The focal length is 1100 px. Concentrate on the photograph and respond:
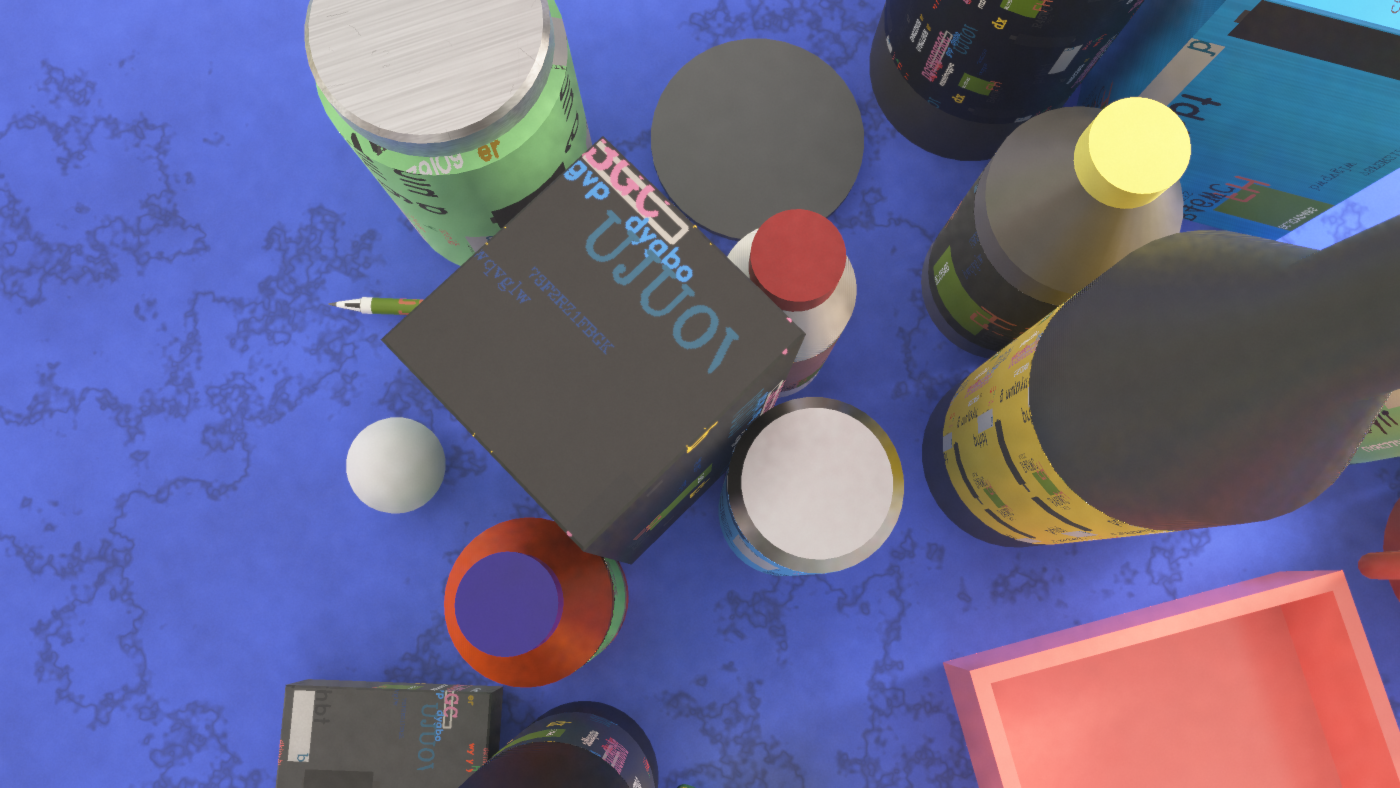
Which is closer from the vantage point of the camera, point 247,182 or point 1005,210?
point 1005,210

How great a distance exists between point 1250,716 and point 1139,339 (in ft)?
0.853

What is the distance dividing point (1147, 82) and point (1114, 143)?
81mm

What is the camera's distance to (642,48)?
1.614 feet

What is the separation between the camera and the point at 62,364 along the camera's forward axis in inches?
18.37

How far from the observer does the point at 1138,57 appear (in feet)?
1.337

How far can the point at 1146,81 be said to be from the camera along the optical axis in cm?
38.8

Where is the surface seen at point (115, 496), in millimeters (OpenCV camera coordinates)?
(-243, 43, 457)

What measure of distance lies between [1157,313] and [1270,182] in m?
0.216

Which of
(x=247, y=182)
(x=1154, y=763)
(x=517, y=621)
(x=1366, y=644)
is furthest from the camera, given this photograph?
(x=247, y=182)

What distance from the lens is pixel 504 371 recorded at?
26.4cm

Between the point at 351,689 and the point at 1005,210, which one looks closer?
the point at 1005,210

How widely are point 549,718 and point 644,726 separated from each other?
0.060 meters

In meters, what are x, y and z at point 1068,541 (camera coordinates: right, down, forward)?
(0.130, 0.052, 0.388)

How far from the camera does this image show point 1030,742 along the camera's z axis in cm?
43.9

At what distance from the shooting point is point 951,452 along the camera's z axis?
40.9cm

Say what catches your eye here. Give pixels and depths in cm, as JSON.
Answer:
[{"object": "bottle", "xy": [532, 603], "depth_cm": 31.8}, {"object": "coaster", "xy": [755, 136], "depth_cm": 48.1}]

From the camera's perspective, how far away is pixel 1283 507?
267mm
